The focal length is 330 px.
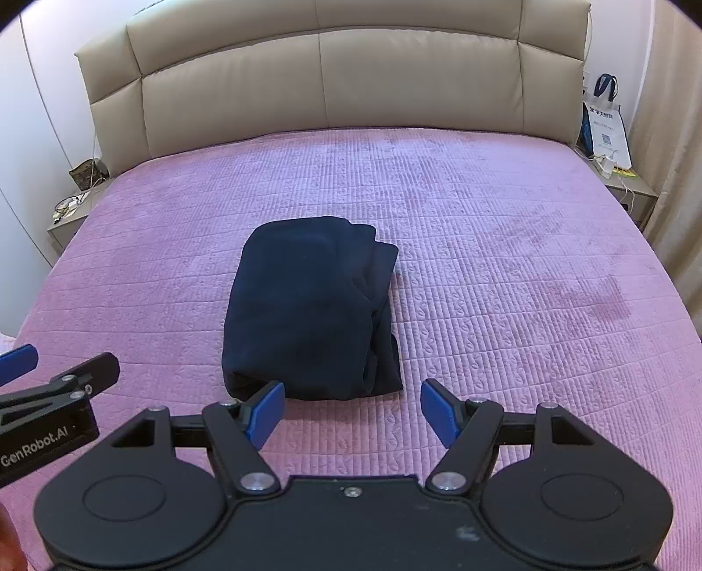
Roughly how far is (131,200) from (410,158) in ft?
2.82

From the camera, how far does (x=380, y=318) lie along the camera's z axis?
1.469 feet

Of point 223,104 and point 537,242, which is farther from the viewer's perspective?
point 223,104

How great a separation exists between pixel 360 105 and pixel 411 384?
860 millimetres

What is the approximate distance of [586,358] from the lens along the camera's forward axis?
449mm

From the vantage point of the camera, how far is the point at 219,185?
787 millimetres

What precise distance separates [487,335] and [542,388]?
123 mm

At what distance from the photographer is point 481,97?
0.85 meters

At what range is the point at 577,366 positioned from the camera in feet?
1.45

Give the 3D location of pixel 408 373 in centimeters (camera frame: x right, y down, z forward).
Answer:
(7.5, 9.1, 45.8)

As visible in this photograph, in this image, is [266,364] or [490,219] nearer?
[266,364]

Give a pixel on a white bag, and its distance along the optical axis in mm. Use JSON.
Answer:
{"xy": [607, 128], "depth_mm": 1003}

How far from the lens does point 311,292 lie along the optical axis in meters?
0.45

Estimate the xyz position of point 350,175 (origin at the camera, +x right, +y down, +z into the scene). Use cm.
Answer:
(-1.4, -33.2, 76.5)

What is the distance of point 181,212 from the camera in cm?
73.3

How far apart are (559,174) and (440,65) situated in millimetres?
497

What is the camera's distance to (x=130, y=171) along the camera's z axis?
943mm

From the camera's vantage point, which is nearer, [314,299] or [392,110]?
[314,299]
